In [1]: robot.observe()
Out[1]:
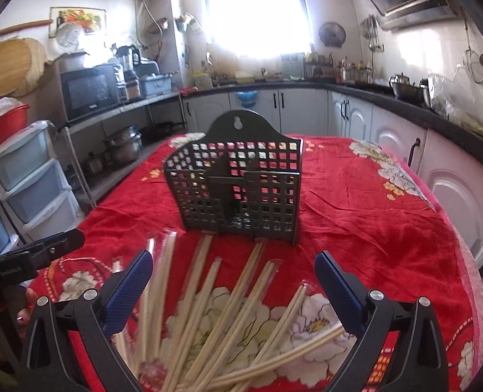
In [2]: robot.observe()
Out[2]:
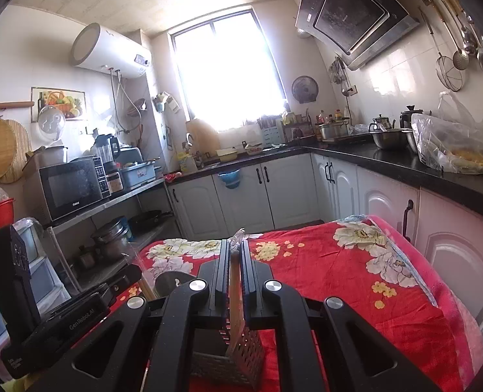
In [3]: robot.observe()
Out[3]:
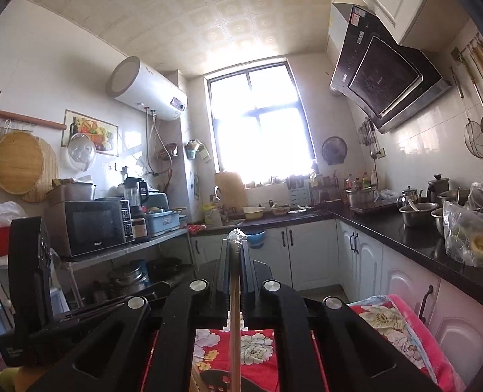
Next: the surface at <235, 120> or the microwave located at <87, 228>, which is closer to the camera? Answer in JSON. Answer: {"value": "microwave located at <87, 228>"}
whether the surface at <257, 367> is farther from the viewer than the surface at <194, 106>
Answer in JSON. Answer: {"value": false}
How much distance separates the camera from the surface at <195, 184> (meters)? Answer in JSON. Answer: {"value_m": 2.213}
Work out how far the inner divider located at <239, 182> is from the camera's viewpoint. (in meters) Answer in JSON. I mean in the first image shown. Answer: {"value_m": 0.230}
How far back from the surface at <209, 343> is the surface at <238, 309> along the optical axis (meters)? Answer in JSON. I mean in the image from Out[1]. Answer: {"value_m": 0.035}
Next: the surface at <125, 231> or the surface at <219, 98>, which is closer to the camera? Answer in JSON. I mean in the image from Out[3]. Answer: {"value": "surface at <125, 231>"}
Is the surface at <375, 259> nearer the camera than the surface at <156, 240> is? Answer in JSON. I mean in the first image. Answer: {"value": true}
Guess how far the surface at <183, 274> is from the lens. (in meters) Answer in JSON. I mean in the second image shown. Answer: {"value_m": 0.215}
